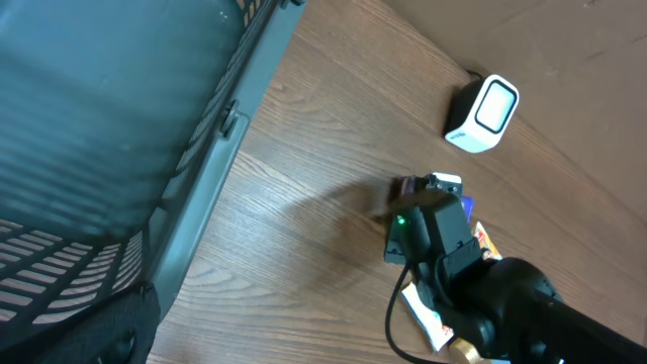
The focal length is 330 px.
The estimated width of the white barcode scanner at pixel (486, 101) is 11 cm.
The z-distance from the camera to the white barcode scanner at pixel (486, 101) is 57 cm.
